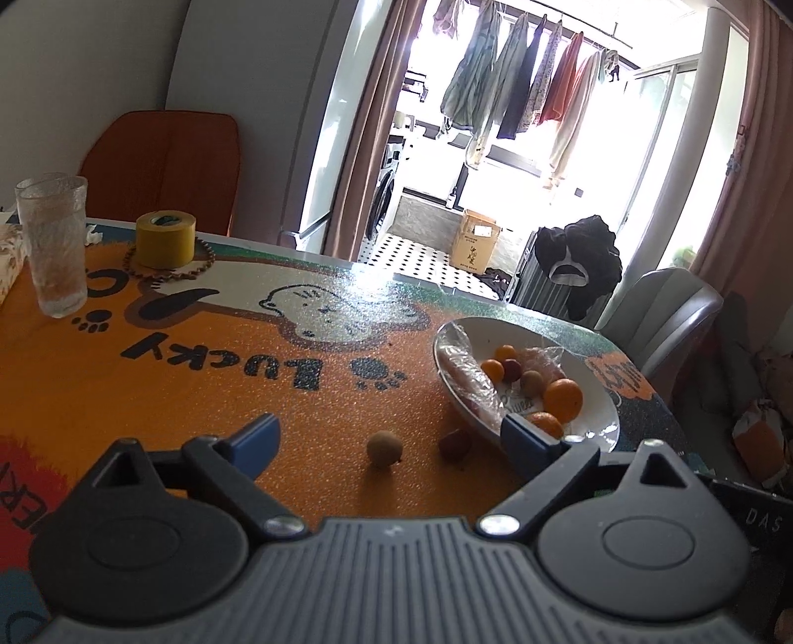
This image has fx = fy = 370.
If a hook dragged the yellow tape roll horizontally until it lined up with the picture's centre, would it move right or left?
Right
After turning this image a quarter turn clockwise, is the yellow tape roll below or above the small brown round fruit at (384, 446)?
Above
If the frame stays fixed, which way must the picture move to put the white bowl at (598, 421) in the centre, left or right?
Left
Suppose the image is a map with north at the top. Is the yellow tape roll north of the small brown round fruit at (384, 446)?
Yes
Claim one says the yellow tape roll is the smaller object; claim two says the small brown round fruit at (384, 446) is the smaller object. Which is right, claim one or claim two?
Claim two
